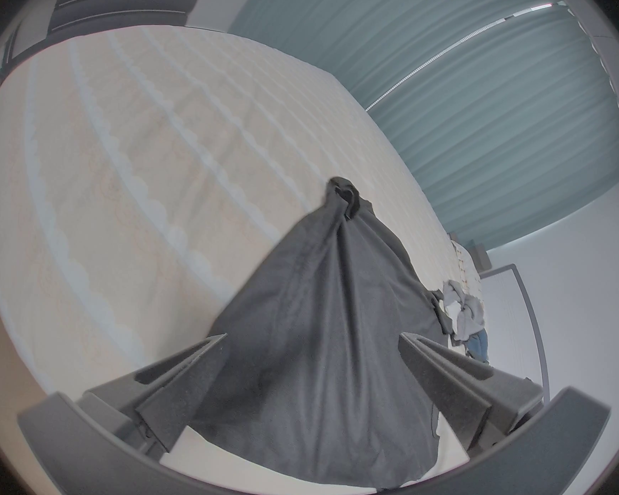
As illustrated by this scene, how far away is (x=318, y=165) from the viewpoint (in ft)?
0.966

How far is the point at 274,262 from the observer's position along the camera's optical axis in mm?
172

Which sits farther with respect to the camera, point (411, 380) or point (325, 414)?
point (411, 380)

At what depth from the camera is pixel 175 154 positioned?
14.3cm

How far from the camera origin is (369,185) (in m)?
0.407

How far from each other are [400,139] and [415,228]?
105.6 centimetres

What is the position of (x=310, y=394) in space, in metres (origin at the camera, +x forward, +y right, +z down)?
(0.139, 0.000, 0.133)

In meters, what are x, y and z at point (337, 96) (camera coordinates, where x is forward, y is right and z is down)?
(0.643, 0.117, -0.641)

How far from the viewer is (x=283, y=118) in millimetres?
284

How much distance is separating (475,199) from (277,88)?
1.692 metres

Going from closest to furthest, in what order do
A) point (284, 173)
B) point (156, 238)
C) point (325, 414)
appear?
point (156, 238) < point (325, 414) < point (284, 173)

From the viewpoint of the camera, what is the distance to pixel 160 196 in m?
0.125

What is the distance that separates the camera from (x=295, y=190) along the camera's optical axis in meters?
0.235

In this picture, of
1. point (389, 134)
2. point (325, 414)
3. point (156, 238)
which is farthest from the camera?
point (389, 134)

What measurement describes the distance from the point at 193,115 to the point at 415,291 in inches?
19.29

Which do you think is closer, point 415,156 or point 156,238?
point 156,238

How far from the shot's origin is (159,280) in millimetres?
107

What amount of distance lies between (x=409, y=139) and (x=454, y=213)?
2.486ft

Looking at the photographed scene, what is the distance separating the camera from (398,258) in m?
0.336

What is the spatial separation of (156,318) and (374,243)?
0.301 meters

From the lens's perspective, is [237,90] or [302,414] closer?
[302,414]

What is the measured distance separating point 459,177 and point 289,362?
170.2 centimetres

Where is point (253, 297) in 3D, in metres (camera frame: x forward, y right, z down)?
(0.146, -0.046, 0.041)
